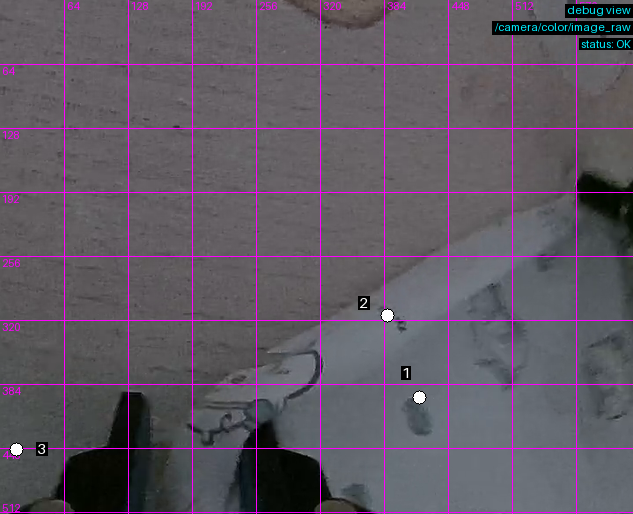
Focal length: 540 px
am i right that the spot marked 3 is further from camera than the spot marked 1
no
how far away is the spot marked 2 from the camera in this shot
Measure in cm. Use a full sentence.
The estimated depth of the spot marked 2 from the camera is 15 centimeters.
